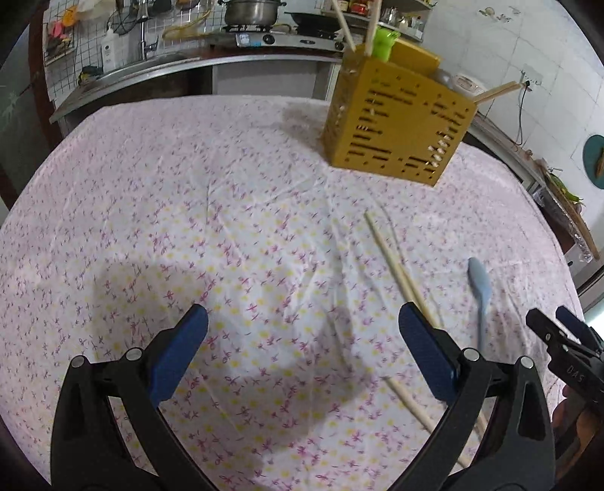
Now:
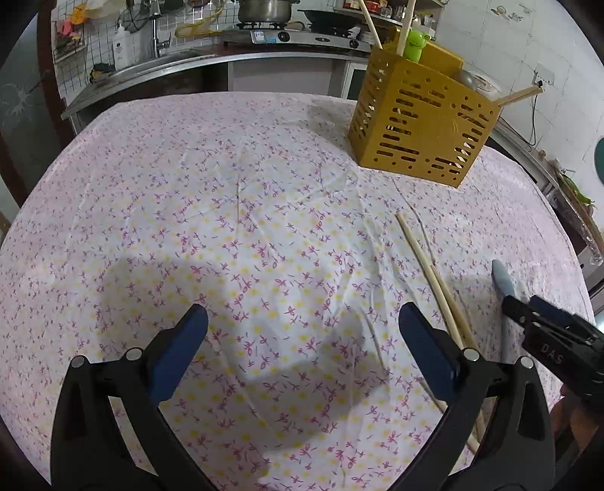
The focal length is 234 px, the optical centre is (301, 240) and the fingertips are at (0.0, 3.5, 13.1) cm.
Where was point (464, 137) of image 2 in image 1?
[439, 135]
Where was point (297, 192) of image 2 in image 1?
[265, 193]
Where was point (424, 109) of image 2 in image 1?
[395, 108]
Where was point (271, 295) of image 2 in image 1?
[234, 292]
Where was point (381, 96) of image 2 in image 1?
[351, 96]
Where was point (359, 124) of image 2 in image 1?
[331, 125]
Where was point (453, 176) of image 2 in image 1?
[429, 175]
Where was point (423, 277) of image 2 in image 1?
[390, 275]
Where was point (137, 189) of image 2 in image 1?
[115, 192]
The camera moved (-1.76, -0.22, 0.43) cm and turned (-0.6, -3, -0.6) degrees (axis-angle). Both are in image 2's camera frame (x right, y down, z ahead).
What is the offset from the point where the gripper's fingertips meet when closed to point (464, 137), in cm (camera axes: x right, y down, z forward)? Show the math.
Same point in image 1: (439, 135)
Lens distortion: too large to triangulate
Estimated depth ≈ 19.7 cm
Right of the camera ≈ 18.5 cm
Down from the camera ≈ -11.7 cm
From the fingertips = (right, down, depth) - fingertips = (18.5, -11.7, 19.7) - (0.0, 3.5, 13.1) = (18.5, -15.2, 6.6) cm
Would closing now pinch that exact spot? no
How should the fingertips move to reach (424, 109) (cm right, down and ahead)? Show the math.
Same point in image 1: (395, 108)
Lens distortion: too large to triangulate
Estimated depth ≈ 17.9 cm
Right of the camera ≈ 12.0 cm
Down from the camera ≈ -12.8 cm
From the fingertips = (right, down, depth) - fingertips = (12.0, -12.8, 17.9) - (0.0, 3.5, 13.1) = (12.0, -16.3, 4.8) cm
Would closing now pinch that exact spot? no
